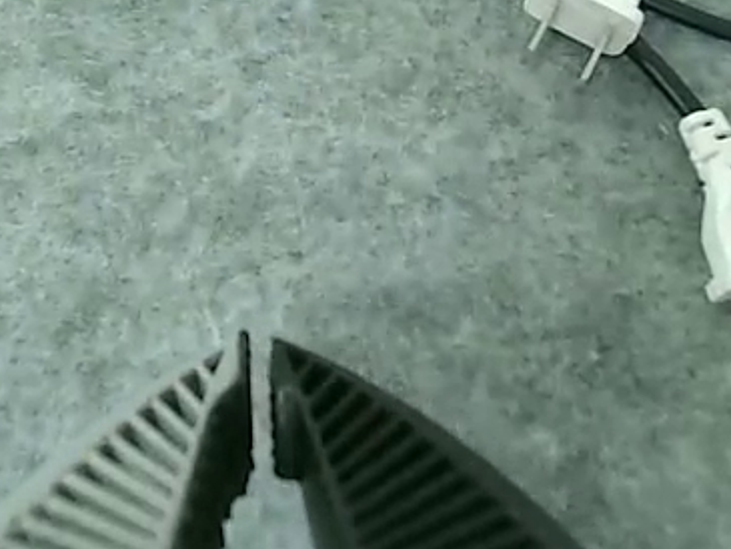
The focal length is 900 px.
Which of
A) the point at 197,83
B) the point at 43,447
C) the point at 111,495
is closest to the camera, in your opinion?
the point at 111,495

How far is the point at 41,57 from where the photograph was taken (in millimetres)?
205

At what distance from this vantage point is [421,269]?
0.188m

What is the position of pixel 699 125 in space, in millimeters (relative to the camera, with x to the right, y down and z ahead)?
(69, -31, 187)

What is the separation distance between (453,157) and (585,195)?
0.096 feet

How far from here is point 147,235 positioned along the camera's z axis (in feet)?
0.626

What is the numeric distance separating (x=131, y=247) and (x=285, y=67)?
54 mm

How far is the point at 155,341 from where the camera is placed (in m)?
0.184

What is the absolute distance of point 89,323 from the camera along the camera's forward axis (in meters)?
0.185

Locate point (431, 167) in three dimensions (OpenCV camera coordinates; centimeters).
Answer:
(1.4, -2.3, 19.5)

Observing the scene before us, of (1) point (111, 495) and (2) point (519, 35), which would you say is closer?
(1) point (111, 495)

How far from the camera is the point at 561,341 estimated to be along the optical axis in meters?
0.183

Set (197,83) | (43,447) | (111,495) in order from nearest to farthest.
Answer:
(111,495)
(43,447)
(197,83)

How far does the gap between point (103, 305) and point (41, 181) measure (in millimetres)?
33

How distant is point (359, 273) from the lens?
0.616 ft

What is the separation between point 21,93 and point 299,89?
0.063 m

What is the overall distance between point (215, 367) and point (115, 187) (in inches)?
3.51

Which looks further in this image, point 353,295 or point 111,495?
point 353,295

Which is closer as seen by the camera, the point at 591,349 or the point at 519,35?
the point at 591,349

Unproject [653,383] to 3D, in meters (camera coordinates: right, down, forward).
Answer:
(0.056, 0.021, 0.180)

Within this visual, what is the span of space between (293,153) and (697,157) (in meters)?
0.085

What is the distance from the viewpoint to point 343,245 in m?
0.190

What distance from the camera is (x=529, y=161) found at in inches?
7.69
